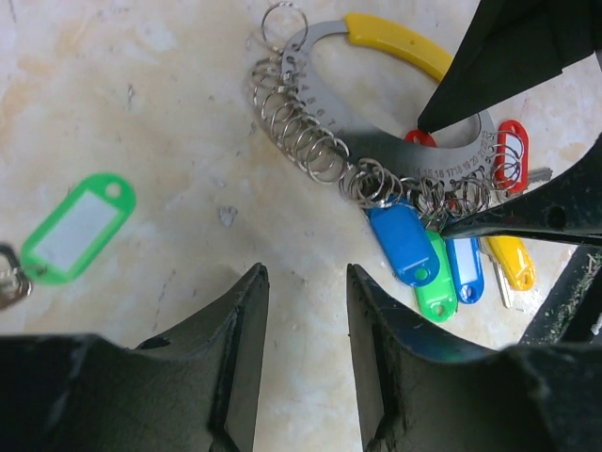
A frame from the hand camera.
Does a 6 cm opening suffice to grasp the green tag at column 61, row 249 across its width? Return a boolean.
Answer:
True
Length of the green tag at column 61, row 249?
Answer:
4.9 cm end to end.
Taking depth into account, what's the distance between the green tag at column 61, row 249 and the red tag at column 415, row 136?
Answer:
Estimated: 17.6 cm.
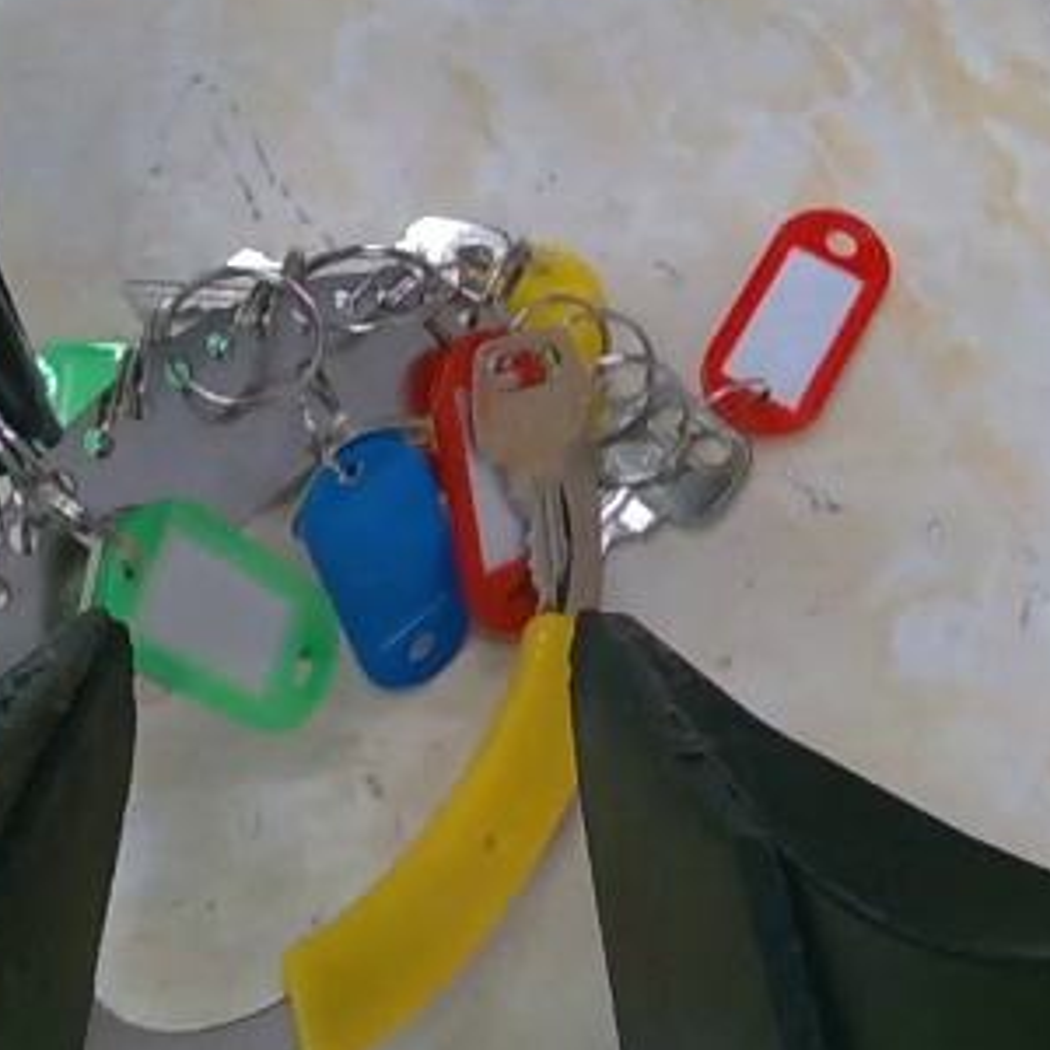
Taking depth into account, what's the distance between the red tag at column 796, row 323 and the green tag at column 236, row 631?
Answer:
Estimated: 12.0 cm.
